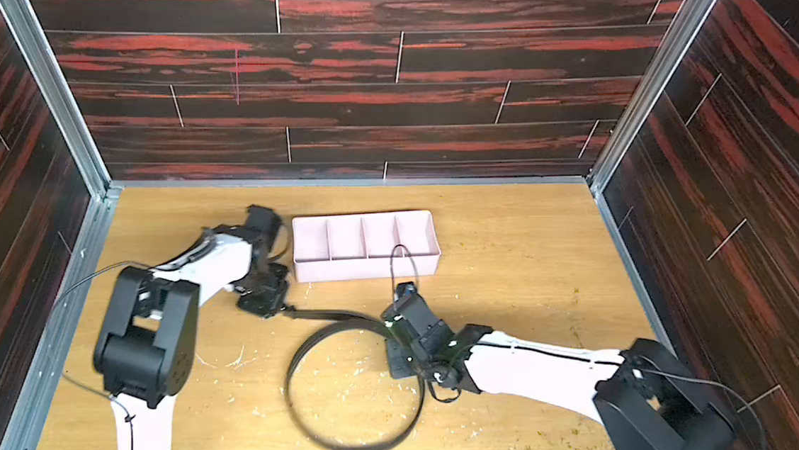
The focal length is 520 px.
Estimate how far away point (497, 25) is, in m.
0.939
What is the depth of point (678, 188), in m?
0.969
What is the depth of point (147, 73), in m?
1.022
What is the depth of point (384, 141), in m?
1.158
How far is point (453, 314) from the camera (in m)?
1.018
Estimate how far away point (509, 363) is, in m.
0.586
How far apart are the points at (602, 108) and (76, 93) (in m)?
1.092
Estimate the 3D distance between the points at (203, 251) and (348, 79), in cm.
51.7
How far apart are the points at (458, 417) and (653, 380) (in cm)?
42.2
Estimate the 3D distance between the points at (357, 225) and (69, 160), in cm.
65.1
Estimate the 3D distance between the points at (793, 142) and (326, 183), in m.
0.823
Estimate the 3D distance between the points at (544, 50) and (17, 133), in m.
1.003
